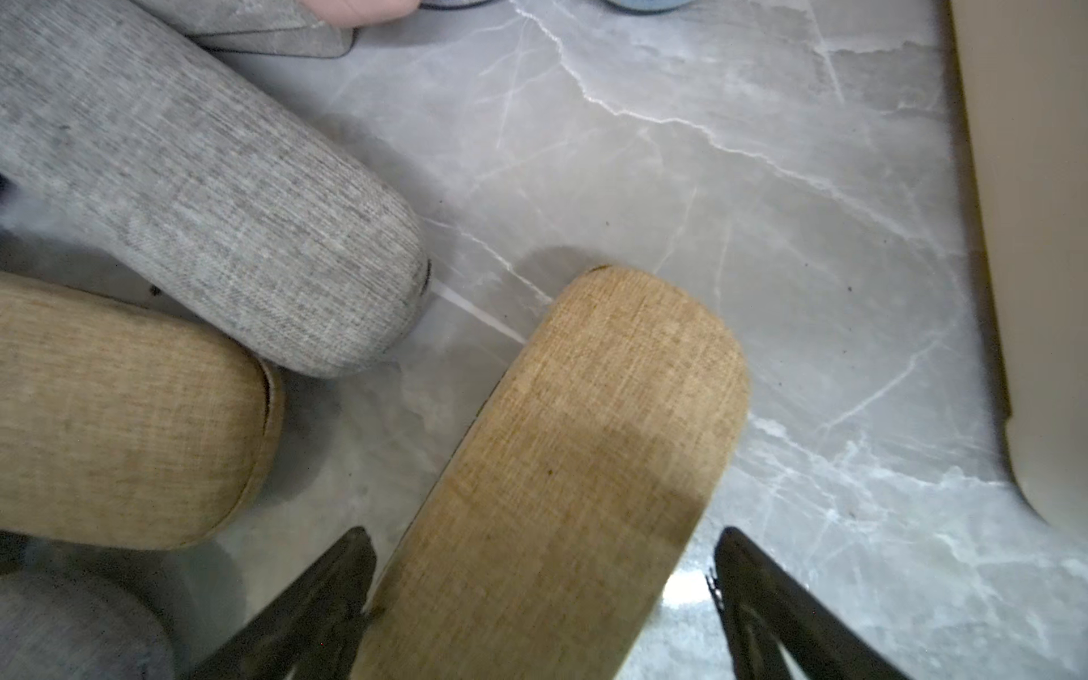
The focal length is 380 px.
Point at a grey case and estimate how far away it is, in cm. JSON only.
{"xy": [205, 205], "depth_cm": 10.0}
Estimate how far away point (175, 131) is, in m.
0.10
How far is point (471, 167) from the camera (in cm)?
14.1
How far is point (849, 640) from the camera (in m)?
0.06
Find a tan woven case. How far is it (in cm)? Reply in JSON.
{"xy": [559, 471], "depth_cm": 9.2}
